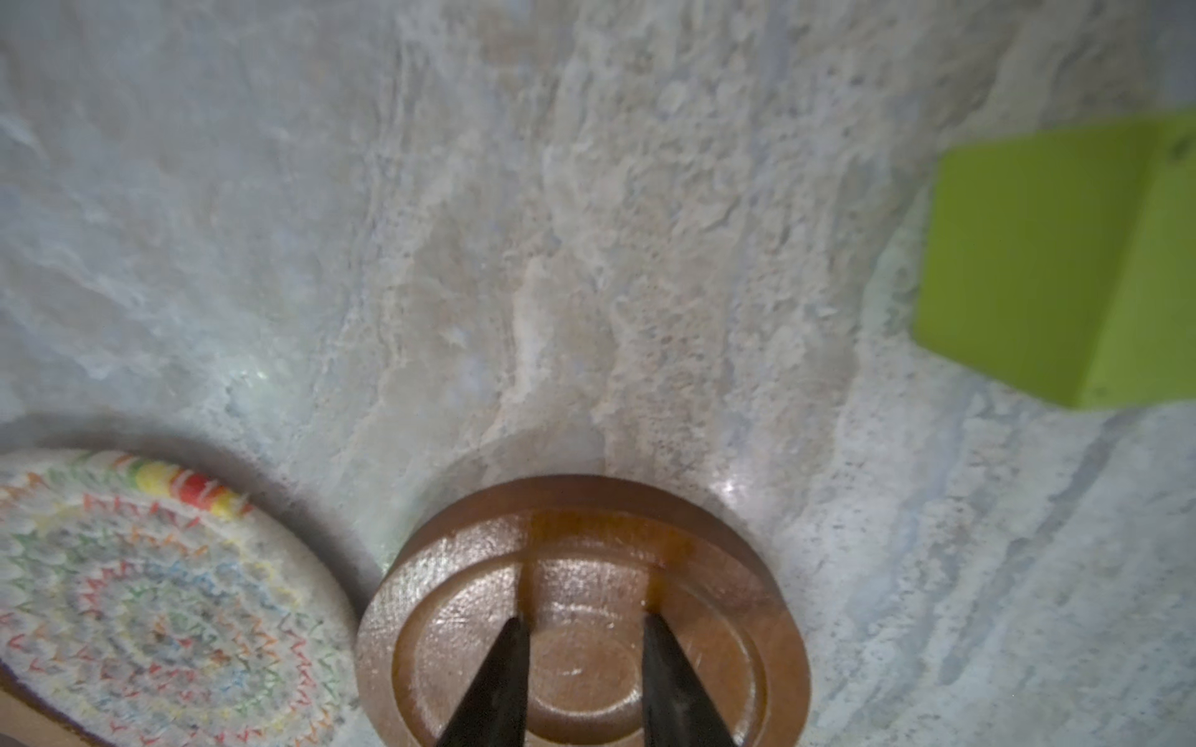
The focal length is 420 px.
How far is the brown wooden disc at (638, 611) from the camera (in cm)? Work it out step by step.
Real size ≈ 9.4 cm
Edge pixels: (367, 611), (788, 611)
Apparent size = 788 − 367 = 421 px
Depth = focal length × real size / apparent size = 420 × 9.4 / 421 = 9.4 cm
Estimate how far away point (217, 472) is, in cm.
10.1
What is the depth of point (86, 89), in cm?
7.3
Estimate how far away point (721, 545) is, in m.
0.088
